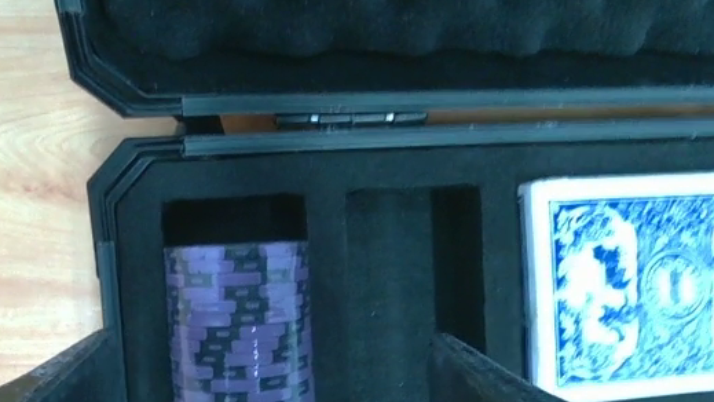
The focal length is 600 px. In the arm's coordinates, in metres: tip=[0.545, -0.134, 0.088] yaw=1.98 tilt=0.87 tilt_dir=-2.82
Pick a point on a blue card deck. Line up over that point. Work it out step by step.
Blue card deck: pixel (667, 259)
Going straight down, the gripper lands at: (272, 340)
Offset right in the picture ≈ 0.117 m
Offset up in the picture ≈ 0.022 m
Picture right, in the arm's axes = (cos(yaw), sin(yaw)) = (cos(1.98), sin(1.98)) = (-0.398, 0.917)
Picture up, in the arm's axes = (-sin(yaw), cos(yaw)) = (-0.917, -0.398)
Move = offset right × picture right + offset up × picture up = 0.117 × (-0.398, 0.917) + 0.022 × (-0.917, -0.398) = (-0.067, 0.099) m
Goal = tip + move = (0.545, -0.134) + (-0.067, 0.099) = (0.478, -0.035) m
Distance to move = √((-0.067)² + 0.099²) = 0.120 m
Lined up already (within 0.02 m)? 0.120 ≥ 0.02, so no
